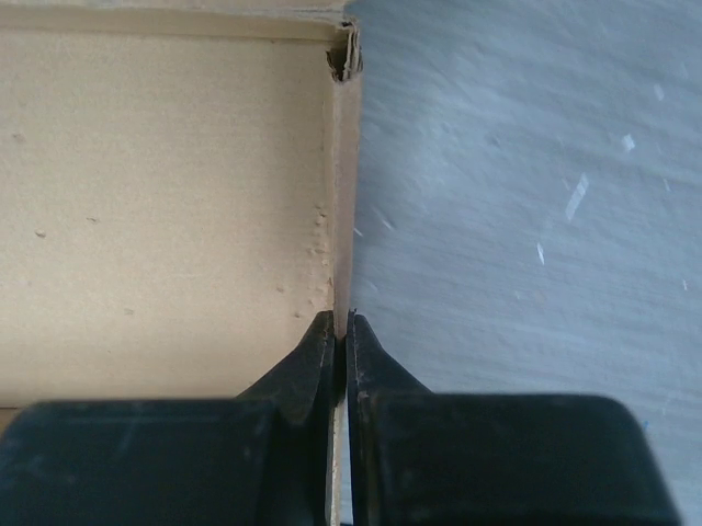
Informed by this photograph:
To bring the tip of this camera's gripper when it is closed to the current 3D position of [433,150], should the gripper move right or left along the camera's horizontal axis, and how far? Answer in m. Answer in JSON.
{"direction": "right", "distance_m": 0.034}

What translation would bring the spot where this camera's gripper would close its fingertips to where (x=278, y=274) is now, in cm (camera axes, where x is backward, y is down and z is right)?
(-3.0, -1.5, -2.6)

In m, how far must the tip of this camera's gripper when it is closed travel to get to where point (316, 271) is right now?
0.04

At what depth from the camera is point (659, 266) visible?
0.610 feet

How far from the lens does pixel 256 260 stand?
0.17 metres

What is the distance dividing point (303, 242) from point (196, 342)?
2.88 inches

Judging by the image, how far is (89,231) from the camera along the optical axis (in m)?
0.17

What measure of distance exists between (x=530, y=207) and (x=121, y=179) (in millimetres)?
155

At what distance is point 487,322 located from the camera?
0.660 ft

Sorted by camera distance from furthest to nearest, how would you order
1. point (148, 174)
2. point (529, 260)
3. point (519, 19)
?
1. point (529, 260)
2. point (148, 174)
3. point (519, 19)

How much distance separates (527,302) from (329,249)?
0.10 m

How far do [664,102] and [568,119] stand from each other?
0.106 ft

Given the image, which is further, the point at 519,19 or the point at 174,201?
the point at 174,201

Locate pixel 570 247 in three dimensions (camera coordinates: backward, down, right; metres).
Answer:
(-0.179, -0.009, 0.094)

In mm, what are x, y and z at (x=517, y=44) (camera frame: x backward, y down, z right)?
(-135, -71, 55)

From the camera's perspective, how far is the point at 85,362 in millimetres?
205

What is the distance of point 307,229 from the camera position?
0.553 feet

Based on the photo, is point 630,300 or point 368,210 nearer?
point 368,210

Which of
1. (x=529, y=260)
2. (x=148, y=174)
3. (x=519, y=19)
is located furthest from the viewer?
(x=529, y=260)

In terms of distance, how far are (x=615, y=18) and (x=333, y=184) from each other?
102mm

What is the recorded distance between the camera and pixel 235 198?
0.530 feet

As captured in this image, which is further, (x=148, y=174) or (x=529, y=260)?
(x=529, y=260)

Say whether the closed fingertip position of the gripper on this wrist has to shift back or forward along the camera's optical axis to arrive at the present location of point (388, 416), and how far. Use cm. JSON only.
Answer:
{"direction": "back", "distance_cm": 11.0}

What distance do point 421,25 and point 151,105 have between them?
9.1 cm

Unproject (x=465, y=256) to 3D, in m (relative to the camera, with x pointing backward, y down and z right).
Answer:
(-0.180, -0.005, 0.050)

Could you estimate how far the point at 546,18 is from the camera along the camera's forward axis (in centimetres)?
13.1

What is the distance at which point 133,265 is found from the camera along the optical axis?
0.18m
